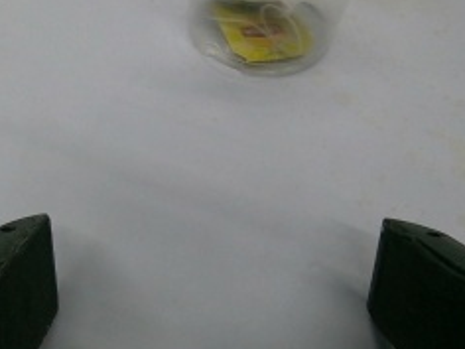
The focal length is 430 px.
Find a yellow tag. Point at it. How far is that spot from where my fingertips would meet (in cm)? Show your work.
Where the fingertips would meet: at (210, 253), depth ≈ 11.2 cm
Yellow tag: at (265, 36), depth ≈ 14.6 cm
Forward = object depth − fingertip depth = 14.6 − 11.2 = 3.4 cm
Right of the fingertips ≈ 2.1 cm
Down from the fingertips ≈ -7.2 cm
Straight-line distance = √(forward² + right² + down²) = √(3.4² + 2.1² + (-7.2)²) = 8.2 cm
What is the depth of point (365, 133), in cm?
12.8
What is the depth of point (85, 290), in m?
0.10
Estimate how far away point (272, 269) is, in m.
0.11
